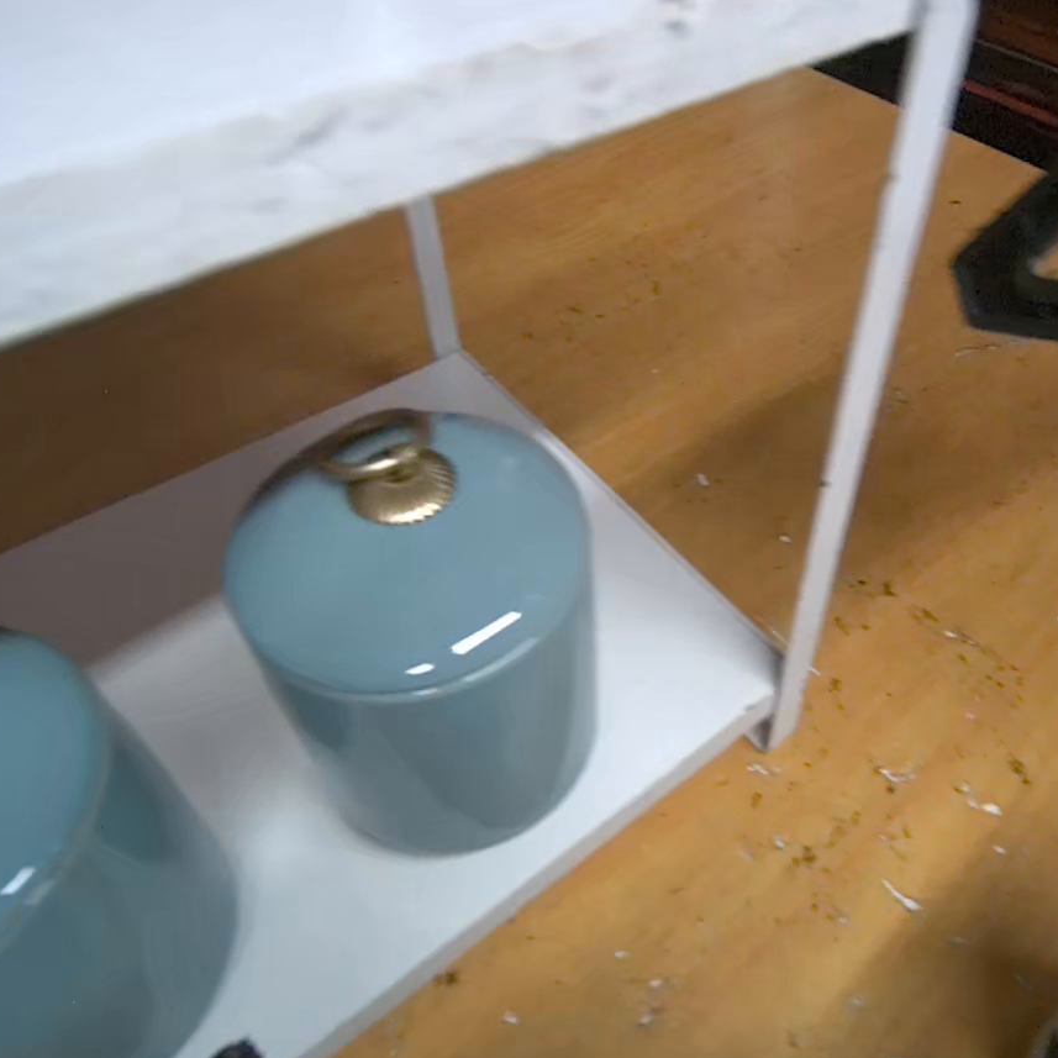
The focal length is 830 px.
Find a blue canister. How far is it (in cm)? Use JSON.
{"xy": [405, 583], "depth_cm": 15.5}
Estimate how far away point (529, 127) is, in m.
0.093
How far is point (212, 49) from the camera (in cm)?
8.4
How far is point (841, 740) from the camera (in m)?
0.278
